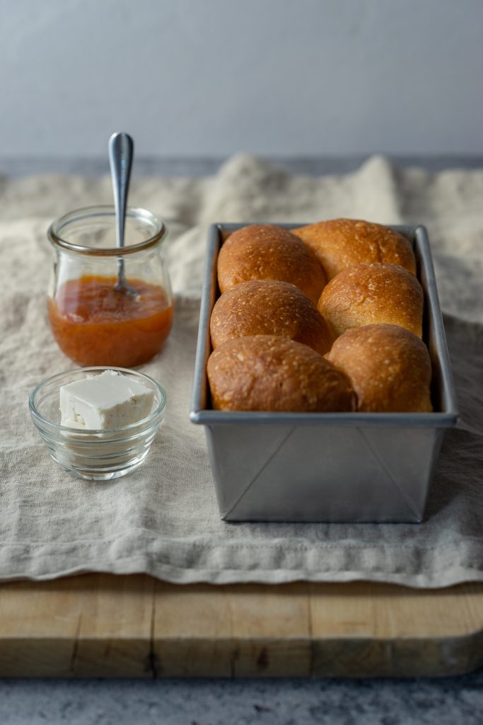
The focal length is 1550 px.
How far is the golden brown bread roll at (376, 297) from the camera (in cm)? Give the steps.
Edges: (318, 303), (424, 302)
Physical size across the view ≈ 5.6 cm
Size in the image = √((424 - 318)² + (303 - 302)²) = 106 px
Distance = focal length × physical size / size in the image = 1550 × 5.6 / 106 = 81.9 cm
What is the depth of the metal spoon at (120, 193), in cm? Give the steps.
Edges: (121, 132), (121, 291)
Physical size across the view ≈ 9.4 cm
Size in the image = 291 - 132 = 159 px
Distance = focal length × physical size / size in the image = 1550 × 9.4 / 159 = 91.6 cm
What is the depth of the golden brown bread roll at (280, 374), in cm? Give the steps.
Edges: (206, 376), (349, 380)
Physical size across the view ≈ 6.9 cm
Size in the image = √((349 - 206)² + (380 - 376)²) = 143 px
Distance = focal length × physical size / size in the image = 1550 × 6.9 / 143 = 74.8 cm
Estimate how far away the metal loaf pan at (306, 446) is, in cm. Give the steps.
Edges: (394, 227), (394, 522)
Physical size across the view ≈ 14.2 cm
Size in the image = 522 - 227 = 295 px
Distance = focal length × physical size / size in the image = 1550 × 14.2 / 295 = 74.6 cm
